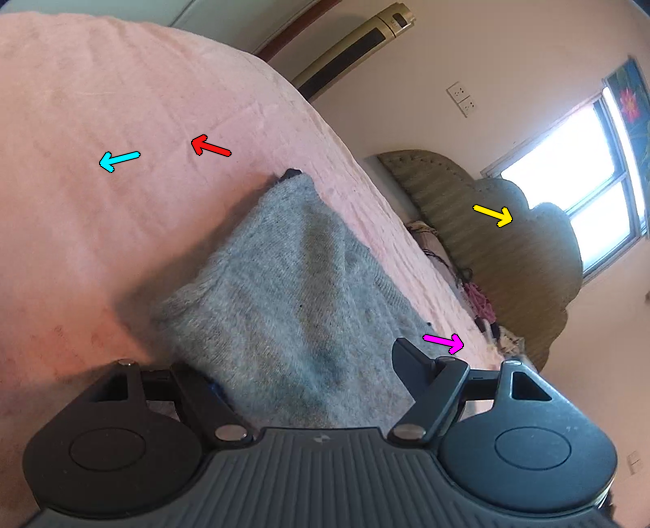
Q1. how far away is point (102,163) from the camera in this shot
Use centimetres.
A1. approximately 13.1 cm

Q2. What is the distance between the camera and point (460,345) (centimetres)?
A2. approximately 55.8 cm

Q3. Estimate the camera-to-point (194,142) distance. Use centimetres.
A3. approximately 21.4 cm

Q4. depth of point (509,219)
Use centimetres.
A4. approximately 140.2 cm

